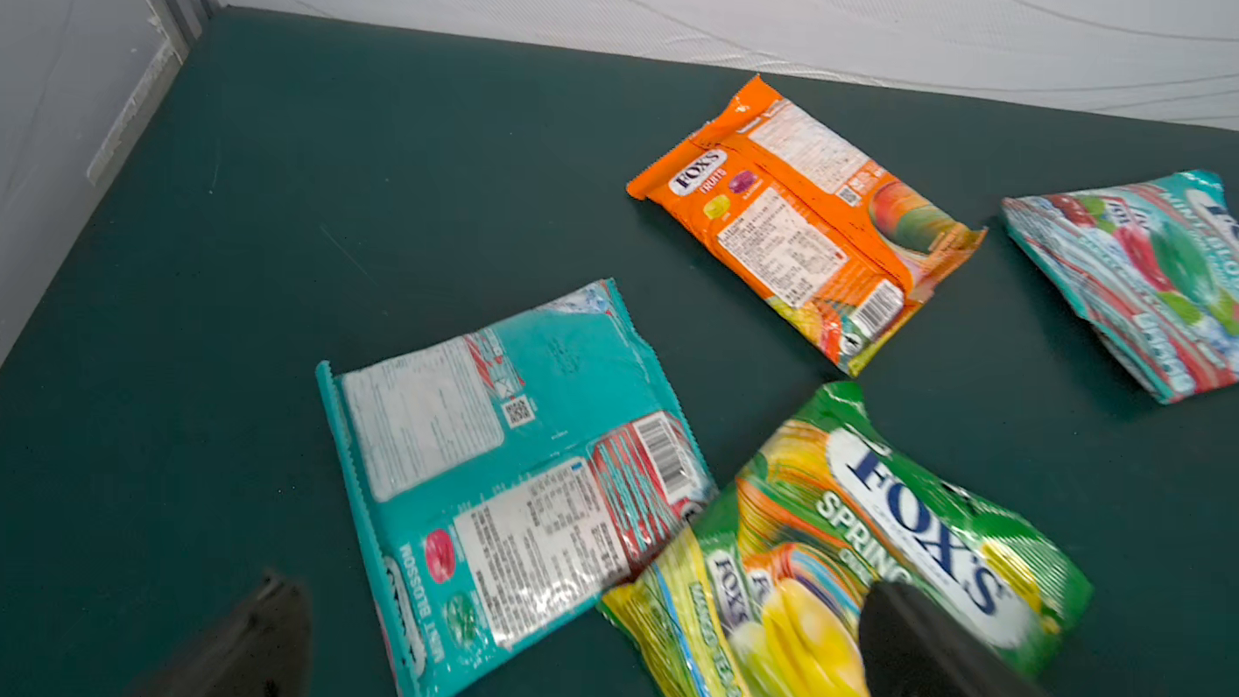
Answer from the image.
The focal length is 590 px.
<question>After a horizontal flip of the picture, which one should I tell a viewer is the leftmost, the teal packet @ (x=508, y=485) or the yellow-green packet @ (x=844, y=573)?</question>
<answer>the yellow-green packet</answer>
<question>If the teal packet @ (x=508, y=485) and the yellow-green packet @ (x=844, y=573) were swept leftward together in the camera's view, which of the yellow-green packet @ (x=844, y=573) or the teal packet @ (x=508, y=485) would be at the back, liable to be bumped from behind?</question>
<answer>the yellow-green packet</answer>
